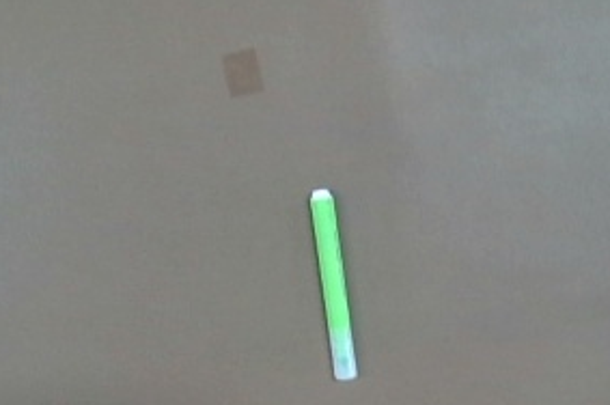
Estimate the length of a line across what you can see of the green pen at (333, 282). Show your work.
Actual span ≈ 13.4 cm
Edges: (321, 189), (346, 380)
Span in the image = √((346 − 321)² + (380 − 189)²) = 193 px
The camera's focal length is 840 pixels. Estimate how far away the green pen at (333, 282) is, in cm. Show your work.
Distance = focal length × actual span ÷ span in the image = 840 × 13.4 ÷ 193 = 58.3 cm
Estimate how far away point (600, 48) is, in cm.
56.8
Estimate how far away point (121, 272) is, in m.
0.591
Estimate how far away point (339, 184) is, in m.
0.581
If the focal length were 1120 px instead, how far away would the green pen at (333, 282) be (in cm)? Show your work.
Distance = focal length × actual span ÷ span in the image = 1120 × 13.4 ÷ 193 = 77.8 cm
